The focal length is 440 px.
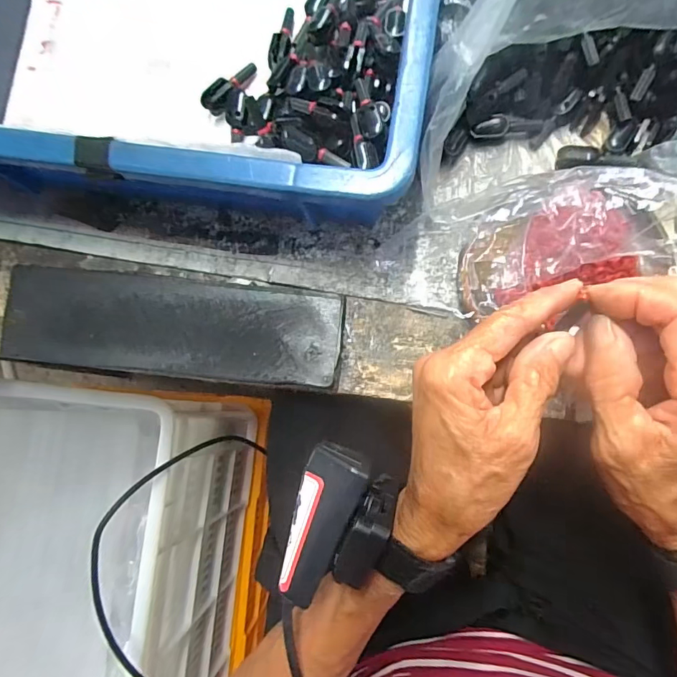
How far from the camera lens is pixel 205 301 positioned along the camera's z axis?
276mm

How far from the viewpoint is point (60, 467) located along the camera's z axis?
468 mm

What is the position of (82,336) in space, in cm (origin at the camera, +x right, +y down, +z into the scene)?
(-16.0, 0.1, 28.6)

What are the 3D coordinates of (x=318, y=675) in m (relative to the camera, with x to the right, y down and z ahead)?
(-0.010, 0.176, 0.217)

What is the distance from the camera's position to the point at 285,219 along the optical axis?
0.955 ft

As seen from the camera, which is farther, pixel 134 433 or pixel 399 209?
pixel 134 433

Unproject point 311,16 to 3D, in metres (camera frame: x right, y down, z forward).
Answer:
(-0.016, -0.196, 0.289)

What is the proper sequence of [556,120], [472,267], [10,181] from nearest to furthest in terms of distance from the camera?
[472,267] → [556,120] → [10,181]

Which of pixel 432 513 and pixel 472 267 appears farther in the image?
pixel 472 267

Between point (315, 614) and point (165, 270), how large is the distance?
22.7cm

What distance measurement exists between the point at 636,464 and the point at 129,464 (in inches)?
19.61

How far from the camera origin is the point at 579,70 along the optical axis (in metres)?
0.263

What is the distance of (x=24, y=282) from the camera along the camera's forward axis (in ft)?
0.978

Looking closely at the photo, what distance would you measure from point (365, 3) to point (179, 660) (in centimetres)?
59.6

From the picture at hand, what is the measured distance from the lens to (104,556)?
0.467m

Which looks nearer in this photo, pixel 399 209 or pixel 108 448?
pixel 399 209

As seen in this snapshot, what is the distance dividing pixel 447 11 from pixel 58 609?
611 mm

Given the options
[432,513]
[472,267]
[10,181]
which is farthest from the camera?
[10,181]

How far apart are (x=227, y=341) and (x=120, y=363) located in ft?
0.229

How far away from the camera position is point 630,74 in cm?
26.0

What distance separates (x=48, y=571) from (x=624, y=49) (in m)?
0.640

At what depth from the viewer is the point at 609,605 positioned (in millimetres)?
302

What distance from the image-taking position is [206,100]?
0.956 feet
